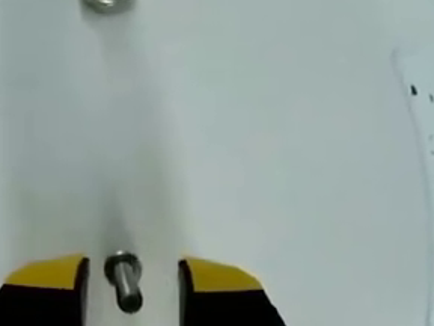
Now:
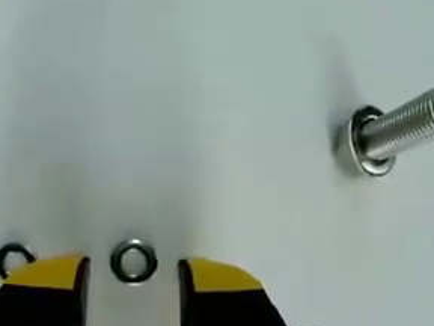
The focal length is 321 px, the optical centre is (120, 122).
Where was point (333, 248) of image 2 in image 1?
[86, 68]
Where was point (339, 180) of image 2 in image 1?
[89, 18]
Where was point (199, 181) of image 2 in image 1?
out of view
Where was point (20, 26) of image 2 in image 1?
out of view
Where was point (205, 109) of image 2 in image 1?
out of view
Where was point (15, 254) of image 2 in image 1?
out of view
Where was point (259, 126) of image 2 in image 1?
out of view
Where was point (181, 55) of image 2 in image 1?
out of view
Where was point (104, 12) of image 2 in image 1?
out of view
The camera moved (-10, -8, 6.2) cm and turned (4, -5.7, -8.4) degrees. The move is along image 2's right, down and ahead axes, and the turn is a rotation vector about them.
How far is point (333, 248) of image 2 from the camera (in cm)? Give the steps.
Match in image 1: (86, 68)
Lens distortion: too large to triangulate
Depth by eye ~ 12.1 cm
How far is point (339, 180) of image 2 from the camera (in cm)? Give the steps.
Match in image 1: (89, 18)
Lens distortion: too large to triangulate
Depth by eye ~ 13.0 cm
